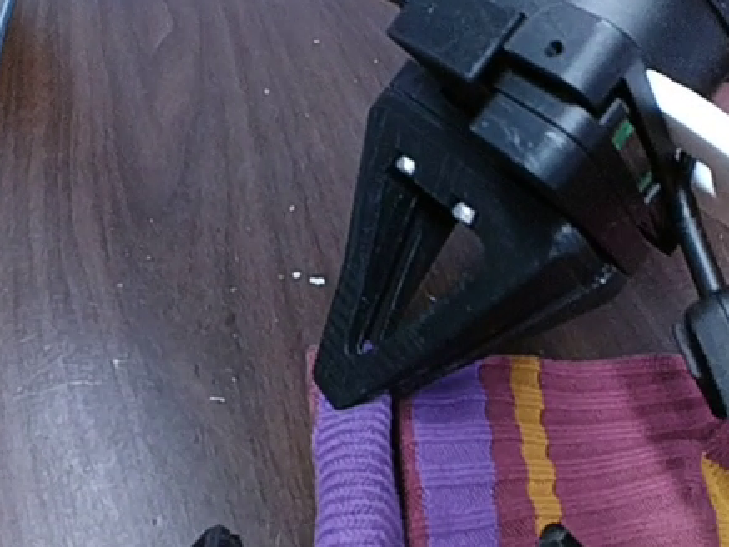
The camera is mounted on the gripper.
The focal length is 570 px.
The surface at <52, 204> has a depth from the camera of 190 millimetres.
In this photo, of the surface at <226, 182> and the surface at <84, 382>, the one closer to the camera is the surface at <84, 382>.
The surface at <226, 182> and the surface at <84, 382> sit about 91 millimetres from each other.
